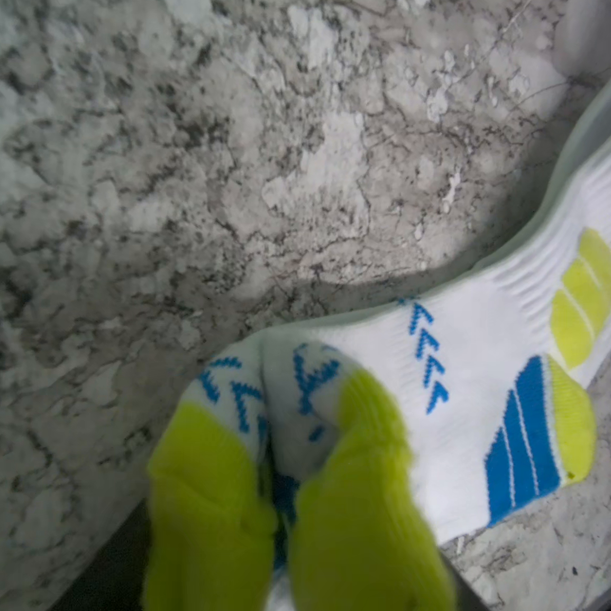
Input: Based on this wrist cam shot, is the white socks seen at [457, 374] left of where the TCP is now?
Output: Nope
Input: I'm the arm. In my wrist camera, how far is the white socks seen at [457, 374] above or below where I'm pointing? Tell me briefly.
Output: A correction of 0.023m up.
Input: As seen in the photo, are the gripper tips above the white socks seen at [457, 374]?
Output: Nope.
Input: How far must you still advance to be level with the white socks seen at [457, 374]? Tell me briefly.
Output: About 0.026m, forward only.
